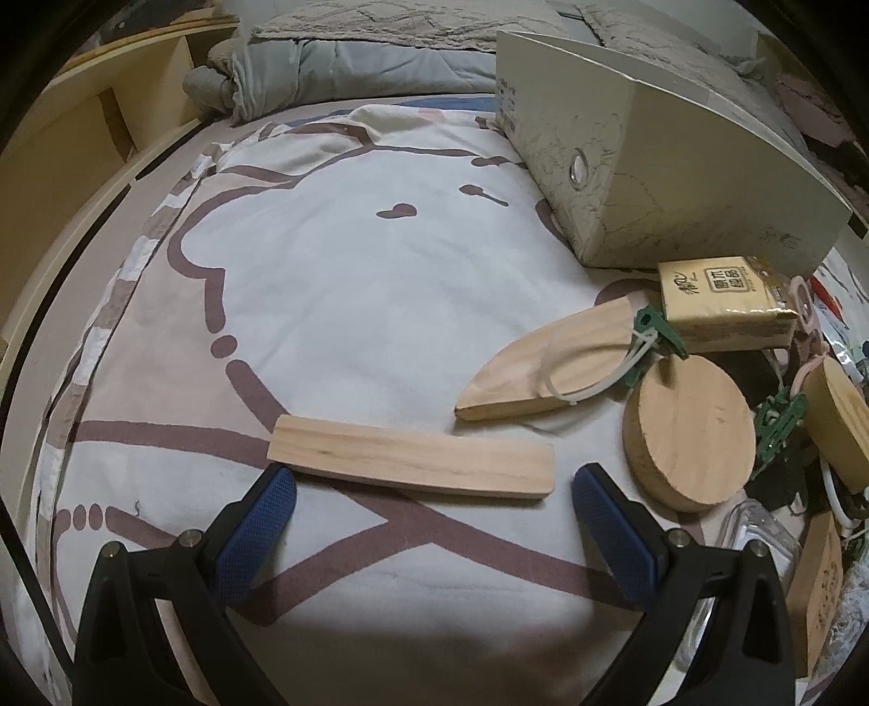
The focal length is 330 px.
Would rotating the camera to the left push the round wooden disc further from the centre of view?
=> Yes
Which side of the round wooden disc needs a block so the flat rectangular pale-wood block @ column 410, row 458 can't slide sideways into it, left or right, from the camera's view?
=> Left
